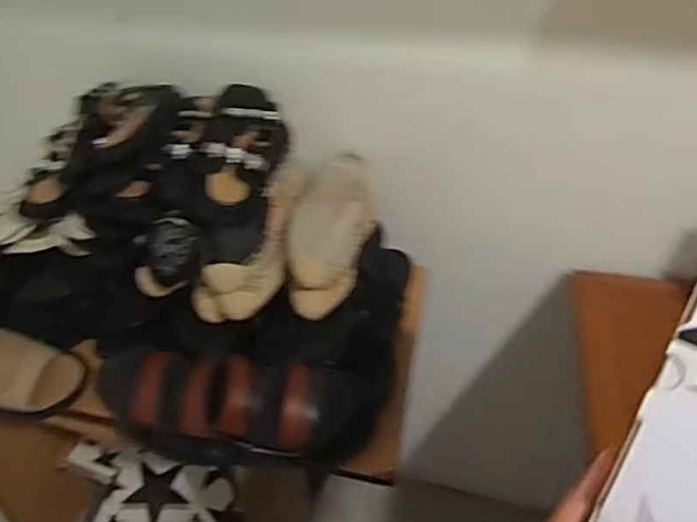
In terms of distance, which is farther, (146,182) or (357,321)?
(357,321)

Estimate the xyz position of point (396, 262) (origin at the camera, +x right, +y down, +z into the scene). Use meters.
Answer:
(0.072, 0.001, 1.071)

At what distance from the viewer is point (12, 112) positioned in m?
0.986

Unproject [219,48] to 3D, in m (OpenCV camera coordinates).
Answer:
(-0.256, -0.422, 1.262)

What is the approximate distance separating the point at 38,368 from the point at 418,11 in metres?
0.941

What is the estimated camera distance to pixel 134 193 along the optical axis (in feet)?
2.810

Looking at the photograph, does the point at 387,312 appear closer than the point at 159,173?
No

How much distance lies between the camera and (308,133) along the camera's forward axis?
150.5cm

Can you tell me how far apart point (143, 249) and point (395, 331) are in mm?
374

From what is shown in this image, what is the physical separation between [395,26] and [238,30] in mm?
313

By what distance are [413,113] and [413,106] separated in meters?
0.024

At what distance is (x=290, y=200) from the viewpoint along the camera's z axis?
36.06 inches

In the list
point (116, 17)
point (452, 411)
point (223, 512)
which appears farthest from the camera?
point (452, 411)

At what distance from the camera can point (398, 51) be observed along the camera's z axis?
136.7cm

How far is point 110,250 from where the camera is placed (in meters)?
0.932

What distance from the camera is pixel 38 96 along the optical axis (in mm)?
1019

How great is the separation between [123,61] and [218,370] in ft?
2.128

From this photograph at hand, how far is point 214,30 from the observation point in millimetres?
1246

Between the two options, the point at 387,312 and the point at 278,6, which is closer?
the point at 387,312

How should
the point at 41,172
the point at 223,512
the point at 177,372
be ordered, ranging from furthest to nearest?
the point at 223,512
the point at 41,172
the point at 177,372

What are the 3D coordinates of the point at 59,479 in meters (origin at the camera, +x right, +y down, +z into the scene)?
(-0.579, 0.436, 1.284)

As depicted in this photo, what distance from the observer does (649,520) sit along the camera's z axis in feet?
1.078

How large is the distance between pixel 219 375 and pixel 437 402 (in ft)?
2.271
